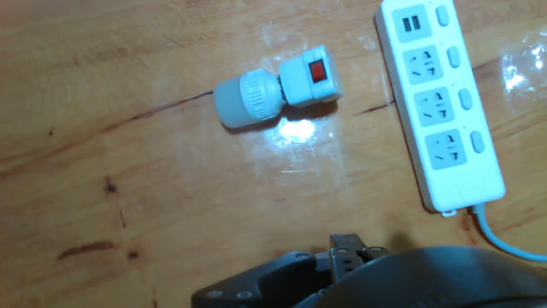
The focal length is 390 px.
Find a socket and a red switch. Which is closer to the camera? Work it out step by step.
Socket: pixel (433, 105), depth ≈ 37.4 cm
Red switch: pixel (316, 65), depth ≈ 33.3 cm
Compare the depths: 33.3 < 37.4
Answer: red switch
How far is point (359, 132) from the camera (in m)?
0.406
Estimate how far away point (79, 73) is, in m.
0.416
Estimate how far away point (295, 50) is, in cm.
41.2
